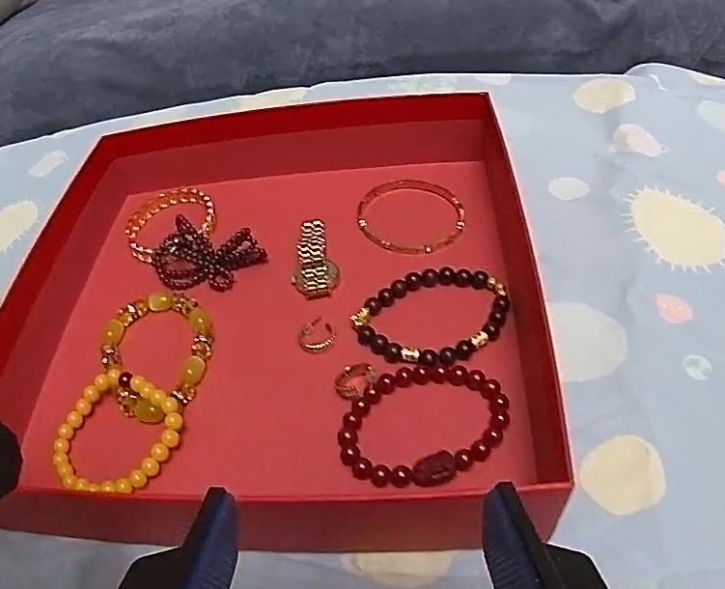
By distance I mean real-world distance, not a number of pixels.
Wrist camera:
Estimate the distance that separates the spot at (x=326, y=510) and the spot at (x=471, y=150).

24.5cm

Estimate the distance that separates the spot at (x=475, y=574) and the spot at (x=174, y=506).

10.5cm

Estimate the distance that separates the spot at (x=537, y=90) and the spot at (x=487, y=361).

25.6cm

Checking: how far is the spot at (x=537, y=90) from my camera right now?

41.5cm

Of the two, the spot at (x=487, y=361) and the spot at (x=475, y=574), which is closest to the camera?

The spot at (x=475, y=574)

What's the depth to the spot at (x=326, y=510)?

16.9cm

